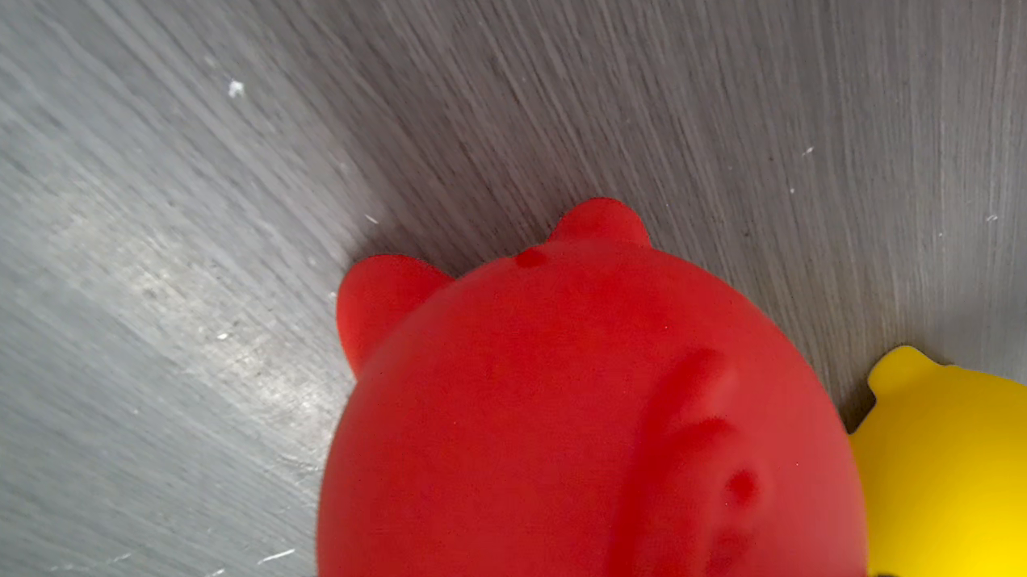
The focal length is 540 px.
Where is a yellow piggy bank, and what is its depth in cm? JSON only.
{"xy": [1003, 499], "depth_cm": 19.4}
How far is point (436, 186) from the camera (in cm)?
13.4
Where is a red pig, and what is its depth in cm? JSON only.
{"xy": [594, 519], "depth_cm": 7.1}
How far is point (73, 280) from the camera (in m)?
0.115
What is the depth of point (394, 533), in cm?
7.5
